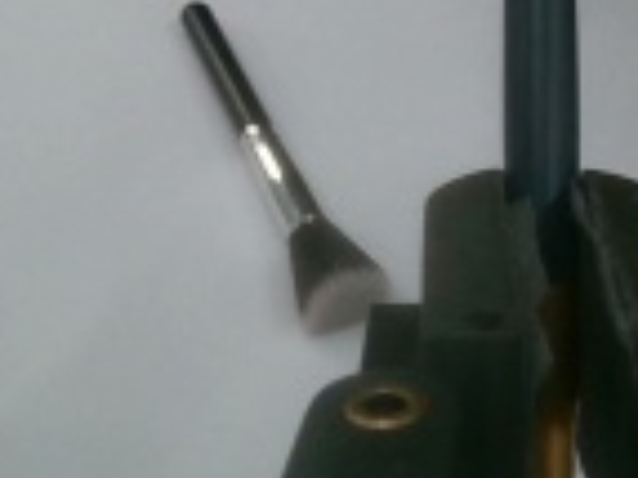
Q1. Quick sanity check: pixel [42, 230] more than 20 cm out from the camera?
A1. yes

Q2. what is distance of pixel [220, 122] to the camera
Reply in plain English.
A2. Seen from the camera, pixel [220, 122] lies at a depth of 32.7 cm.

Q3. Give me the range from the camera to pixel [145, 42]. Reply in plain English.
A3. In this image, the depth of pixel [145, 42] is roughly 35.3 cm.

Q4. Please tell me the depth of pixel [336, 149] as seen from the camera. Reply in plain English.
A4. Relative to the camera, pixel [336, 149] sits at a depth of 32.1 cm.

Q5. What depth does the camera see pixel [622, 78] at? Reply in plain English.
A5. Pixel [622, 78] sits 35.8 cm from the camera.

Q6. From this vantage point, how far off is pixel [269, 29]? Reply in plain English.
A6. Pixel [269, 29] lies at roughly 36.3 cm from the camera.

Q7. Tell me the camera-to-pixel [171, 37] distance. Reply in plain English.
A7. Measured from the camera, pixel [171, 37] is 35.5 cm away.

